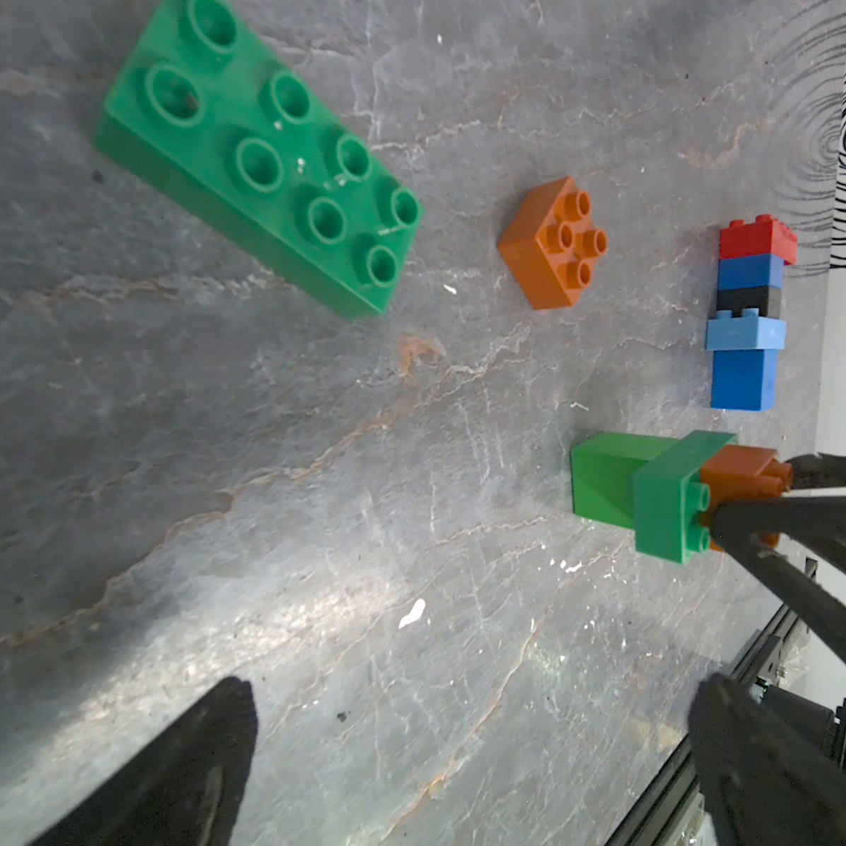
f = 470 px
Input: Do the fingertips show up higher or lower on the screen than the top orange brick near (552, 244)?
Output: Lower.
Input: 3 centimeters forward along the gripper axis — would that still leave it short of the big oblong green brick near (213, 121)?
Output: Yes.
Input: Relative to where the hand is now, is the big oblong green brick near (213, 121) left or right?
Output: Left.
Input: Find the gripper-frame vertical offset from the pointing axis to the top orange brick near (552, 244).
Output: Up: 6.7 centimeters.
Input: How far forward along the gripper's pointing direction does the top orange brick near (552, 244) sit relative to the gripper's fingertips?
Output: Approx. 11.2 centimeters.
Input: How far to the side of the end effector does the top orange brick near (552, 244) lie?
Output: Right: 2.9 centimeters.
